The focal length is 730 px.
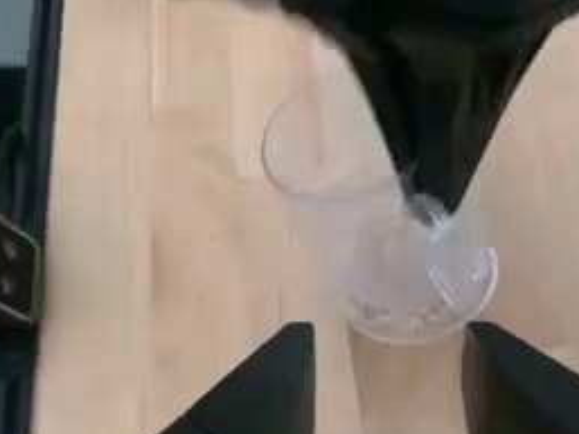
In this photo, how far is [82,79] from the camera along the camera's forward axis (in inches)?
16.85

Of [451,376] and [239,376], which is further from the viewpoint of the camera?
[451,376]

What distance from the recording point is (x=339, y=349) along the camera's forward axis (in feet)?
1.056

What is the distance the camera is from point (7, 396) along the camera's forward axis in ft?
1.128

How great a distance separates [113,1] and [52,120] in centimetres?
8.8

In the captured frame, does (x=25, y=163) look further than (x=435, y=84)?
Yes

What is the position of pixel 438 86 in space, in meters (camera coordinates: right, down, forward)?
(0.041, -0.036, 0.198)

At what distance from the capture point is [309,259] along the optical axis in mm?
345

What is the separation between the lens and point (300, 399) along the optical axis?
81mm

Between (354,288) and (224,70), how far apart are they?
0.152 metres

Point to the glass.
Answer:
(390,255)

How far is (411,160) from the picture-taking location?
0.724 ft

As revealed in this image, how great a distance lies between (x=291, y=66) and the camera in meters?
0.401

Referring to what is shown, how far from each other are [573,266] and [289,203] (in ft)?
0.447

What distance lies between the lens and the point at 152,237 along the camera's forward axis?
369 mm

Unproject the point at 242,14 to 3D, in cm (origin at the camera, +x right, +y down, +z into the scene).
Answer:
(-2.6, -11.7, 42.6)

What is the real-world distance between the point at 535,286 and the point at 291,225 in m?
0.117

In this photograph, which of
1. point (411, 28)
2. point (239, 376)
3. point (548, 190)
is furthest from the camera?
point (548, 190)
